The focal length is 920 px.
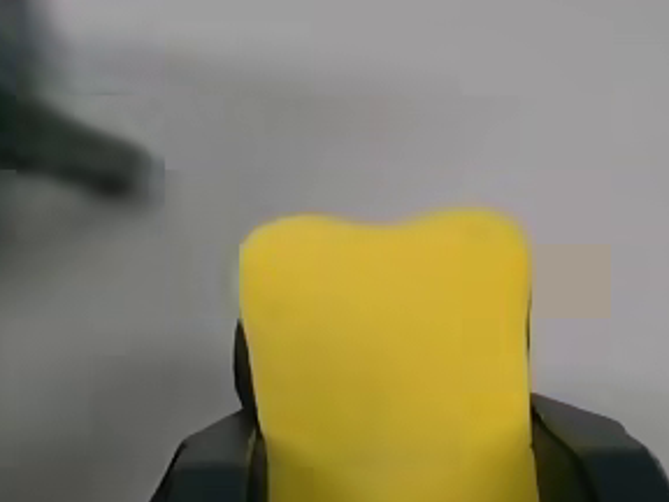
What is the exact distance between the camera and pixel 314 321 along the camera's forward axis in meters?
0.09

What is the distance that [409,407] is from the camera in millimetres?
89

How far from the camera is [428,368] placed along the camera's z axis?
91mm

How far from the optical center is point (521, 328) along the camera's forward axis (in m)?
0.10

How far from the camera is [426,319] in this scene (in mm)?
94

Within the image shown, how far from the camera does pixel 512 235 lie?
103 millimetres

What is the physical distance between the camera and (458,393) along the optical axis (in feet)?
0.29

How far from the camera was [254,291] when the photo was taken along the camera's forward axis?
0.314 feet

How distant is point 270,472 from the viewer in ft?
0.28
